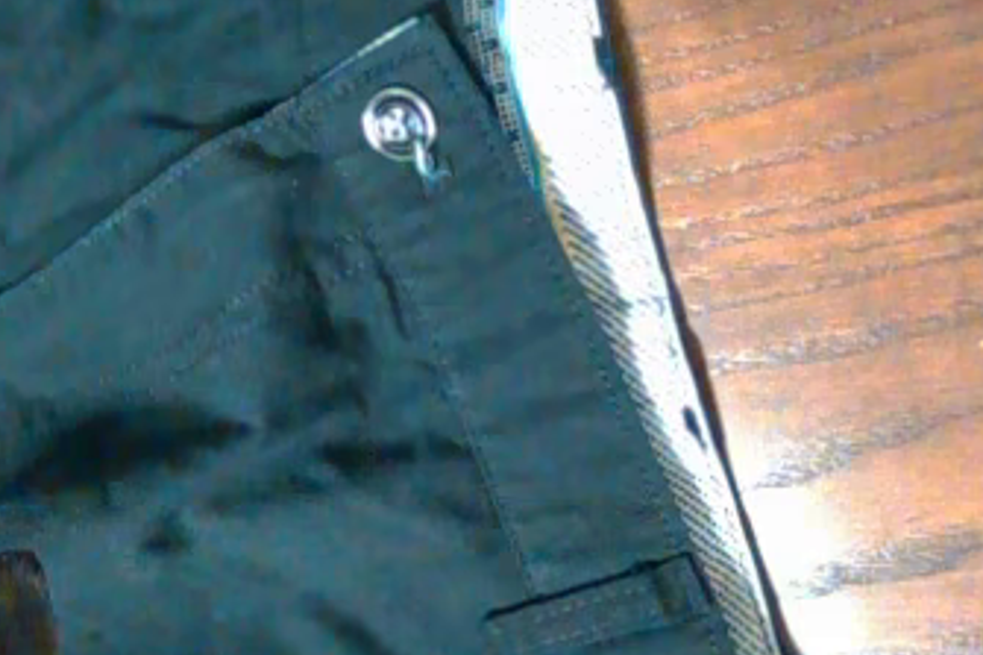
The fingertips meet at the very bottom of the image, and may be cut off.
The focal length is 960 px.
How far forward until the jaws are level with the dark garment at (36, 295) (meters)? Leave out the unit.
0.143
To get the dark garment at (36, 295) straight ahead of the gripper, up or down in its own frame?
down
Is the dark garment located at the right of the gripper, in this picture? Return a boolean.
false
